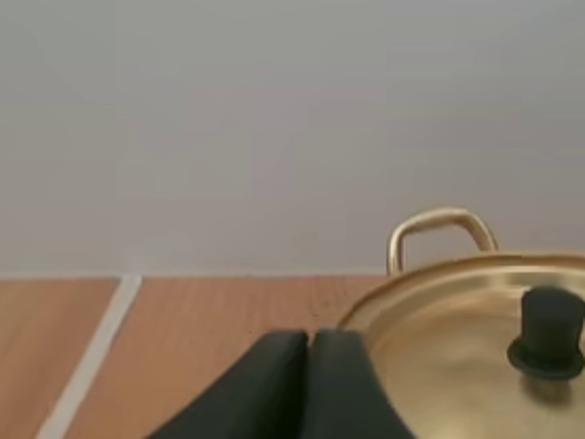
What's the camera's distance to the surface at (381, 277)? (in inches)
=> Somewhere near 20.1 in.
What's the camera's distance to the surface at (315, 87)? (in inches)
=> Somewhere near 18.3 in.
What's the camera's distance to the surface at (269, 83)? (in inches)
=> Somewhere near 18.4 in.
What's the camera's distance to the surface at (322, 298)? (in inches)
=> Somewhere near 19.3 in.
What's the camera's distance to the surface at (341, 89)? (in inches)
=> Somewhere near 18.2 in.
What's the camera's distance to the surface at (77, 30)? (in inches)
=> Somewhere near 18.3 in.
